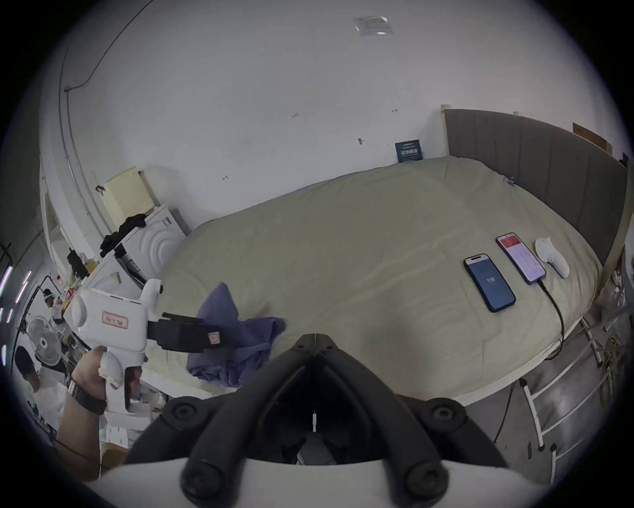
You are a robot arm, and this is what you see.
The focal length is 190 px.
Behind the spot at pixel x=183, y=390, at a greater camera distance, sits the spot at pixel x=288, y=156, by 80.5 cm.
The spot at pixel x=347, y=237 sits 56.4 cm from the camera.
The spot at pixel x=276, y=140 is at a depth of 104.9 cm.
